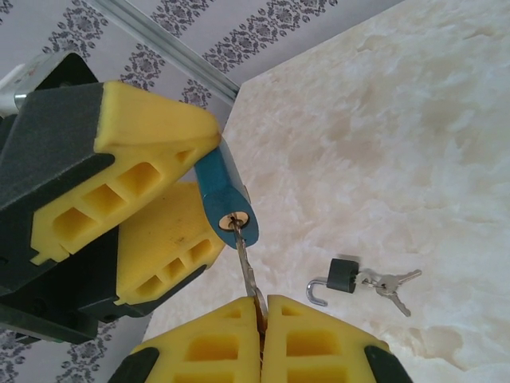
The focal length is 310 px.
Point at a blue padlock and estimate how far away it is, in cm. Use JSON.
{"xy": [224, 194], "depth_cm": 9.7}
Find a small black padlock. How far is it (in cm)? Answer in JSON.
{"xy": [343, 275], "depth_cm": 31.8}
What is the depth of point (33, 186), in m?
0.08
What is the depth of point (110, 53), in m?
0.66
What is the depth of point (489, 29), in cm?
31.9
